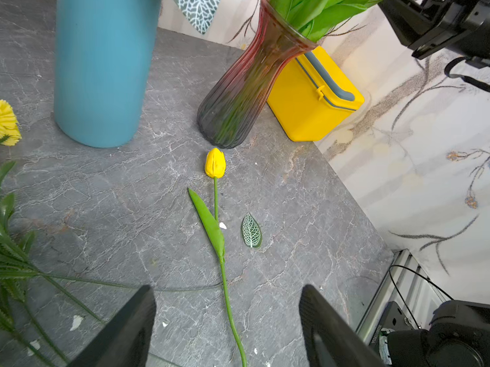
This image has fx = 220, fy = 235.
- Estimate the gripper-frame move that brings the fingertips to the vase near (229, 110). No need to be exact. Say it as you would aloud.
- right one centimetre, up one centimetre, forward thirty centimetres
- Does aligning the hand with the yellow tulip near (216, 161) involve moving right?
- no
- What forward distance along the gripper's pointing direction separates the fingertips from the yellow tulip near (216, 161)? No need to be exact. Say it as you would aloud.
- twenty-five centimetres
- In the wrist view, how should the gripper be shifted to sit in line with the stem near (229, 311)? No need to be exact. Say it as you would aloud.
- right one centimetre, down seventeen centimetres
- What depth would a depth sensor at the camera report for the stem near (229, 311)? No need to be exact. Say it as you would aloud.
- twenty-six centimetres
